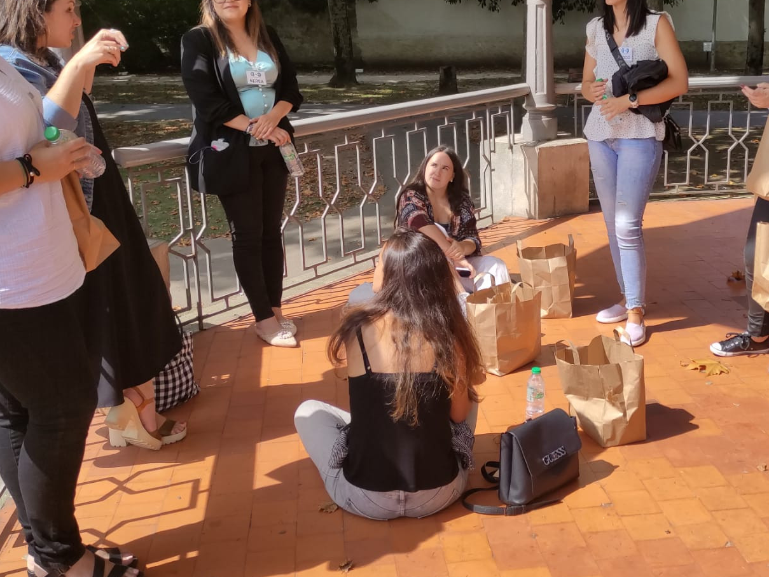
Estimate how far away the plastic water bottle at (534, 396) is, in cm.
379.7
